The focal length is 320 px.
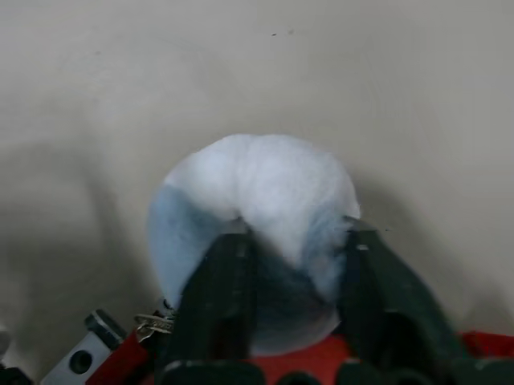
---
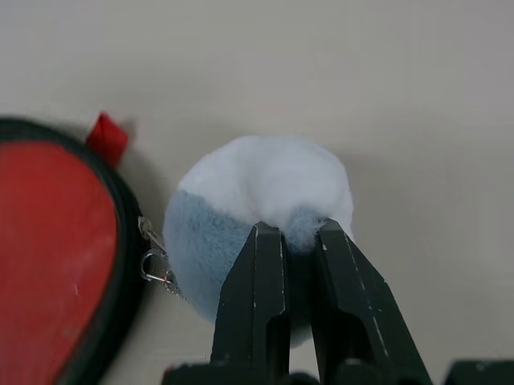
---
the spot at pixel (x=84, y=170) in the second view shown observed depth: 17 centimeters
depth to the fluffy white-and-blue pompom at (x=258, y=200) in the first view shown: 9 centimeters
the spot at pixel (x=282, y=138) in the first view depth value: 10 centimeters
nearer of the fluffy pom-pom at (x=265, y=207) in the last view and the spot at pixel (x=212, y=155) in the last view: the fluffy pom-pom at (x=265, y=207) in the last view
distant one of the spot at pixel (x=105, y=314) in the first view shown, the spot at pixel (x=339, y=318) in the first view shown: the spot at pixel (x=105, y=314) in the first view shown
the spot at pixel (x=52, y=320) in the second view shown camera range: 15 centimeters
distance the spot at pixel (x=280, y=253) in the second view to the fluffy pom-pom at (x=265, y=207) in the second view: 2 centimeters
